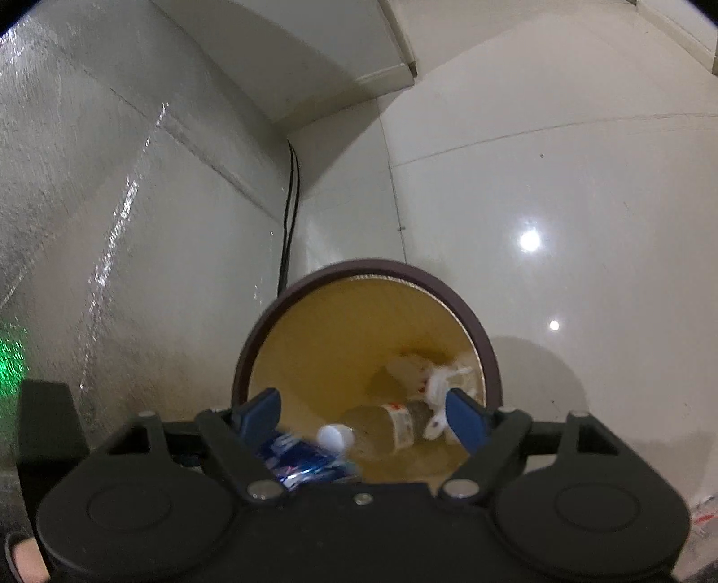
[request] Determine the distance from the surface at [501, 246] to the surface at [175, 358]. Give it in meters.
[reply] about 0.520 meters
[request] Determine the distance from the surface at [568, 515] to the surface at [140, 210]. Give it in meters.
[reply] about 0.492 meters
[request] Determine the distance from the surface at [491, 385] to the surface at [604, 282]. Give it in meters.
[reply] about 0.362 meters
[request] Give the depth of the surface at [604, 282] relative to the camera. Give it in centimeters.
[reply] about 42.5 centimeters
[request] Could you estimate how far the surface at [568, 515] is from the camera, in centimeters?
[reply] about 4.3 centimeters
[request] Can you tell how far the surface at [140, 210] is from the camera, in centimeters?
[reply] about 35.7 centimeters
